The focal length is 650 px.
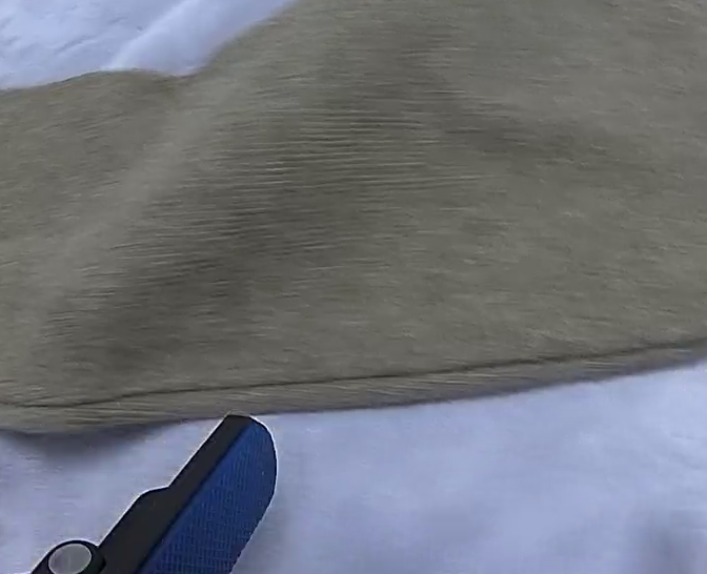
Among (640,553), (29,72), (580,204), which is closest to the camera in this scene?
(640,553)

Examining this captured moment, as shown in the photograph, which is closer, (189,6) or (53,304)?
(53,304)

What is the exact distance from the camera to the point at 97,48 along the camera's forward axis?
0.669ft

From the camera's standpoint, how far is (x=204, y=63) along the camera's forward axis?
0.626 feet

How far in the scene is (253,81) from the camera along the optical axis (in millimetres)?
158

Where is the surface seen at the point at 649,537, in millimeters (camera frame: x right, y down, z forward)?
(67, 62, 135)

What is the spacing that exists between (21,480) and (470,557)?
0.380 feet

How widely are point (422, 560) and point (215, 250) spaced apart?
0.285 feet

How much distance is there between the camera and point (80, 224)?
171 mm

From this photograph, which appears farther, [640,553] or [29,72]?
[29,72]

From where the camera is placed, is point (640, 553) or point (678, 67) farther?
point (678, 67)

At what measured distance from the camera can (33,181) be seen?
183 mm

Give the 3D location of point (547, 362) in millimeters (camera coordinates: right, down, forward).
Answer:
(47, 19, 152)

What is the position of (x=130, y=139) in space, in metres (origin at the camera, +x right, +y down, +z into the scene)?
(-0.069, -0.042, 0.184)

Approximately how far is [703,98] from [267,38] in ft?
0.45

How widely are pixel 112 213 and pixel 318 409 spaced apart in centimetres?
7.4

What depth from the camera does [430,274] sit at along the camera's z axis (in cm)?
16.2

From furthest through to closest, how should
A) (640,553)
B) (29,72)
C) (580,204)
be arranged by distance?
(29,72)
(580,204)
(640,553)

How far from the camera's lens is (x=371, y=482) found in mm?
146

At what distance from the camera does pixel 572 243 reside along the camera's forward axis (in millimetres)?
163

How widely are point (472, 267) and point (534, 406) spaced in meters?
0.04

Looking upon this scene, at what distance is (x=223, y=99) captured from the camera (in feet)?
0.52

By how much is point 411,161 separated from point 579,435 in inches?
3.27
